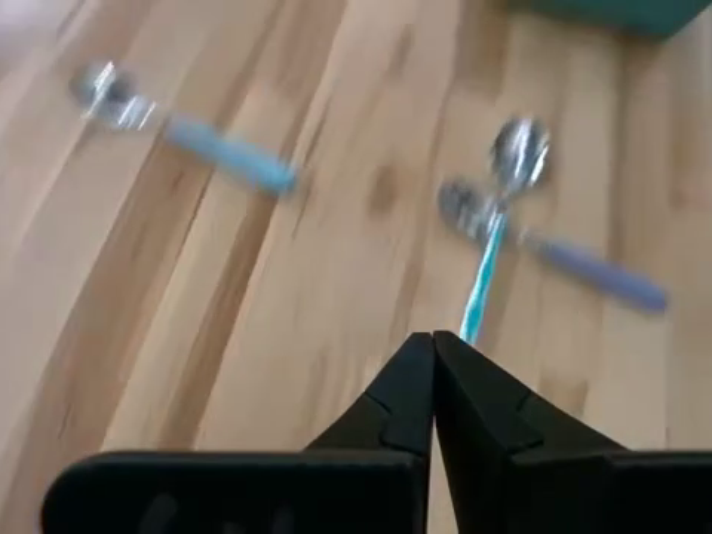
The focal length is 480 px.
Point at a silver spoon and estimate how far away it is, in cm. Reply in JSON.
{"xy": [103, 89], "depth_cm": 30.6}
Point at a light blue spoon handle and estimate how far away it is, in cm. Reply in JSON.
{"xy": [235, 156], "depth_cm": 30.8}
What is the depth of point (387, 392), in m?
0.07
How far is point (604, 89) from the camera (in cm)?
37.5
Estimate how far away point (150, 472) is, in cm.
3.4
